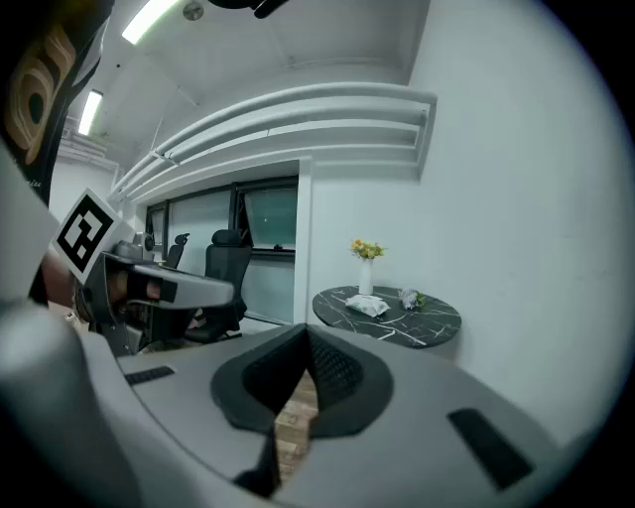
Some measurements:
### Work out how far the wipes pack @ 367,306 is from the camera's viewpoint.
64.0 centimeters

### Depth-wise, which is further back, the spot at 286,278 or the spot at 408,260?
the spot at 286,278

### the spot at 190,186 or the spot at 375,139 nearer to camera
the spot at 375,139

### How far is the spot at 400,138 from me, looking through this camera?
105.8 centimeters

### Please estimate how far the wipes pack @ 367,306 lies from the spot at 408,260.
73.4 centimeters

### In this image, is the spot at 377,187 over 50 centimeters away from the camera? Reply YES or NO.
YES

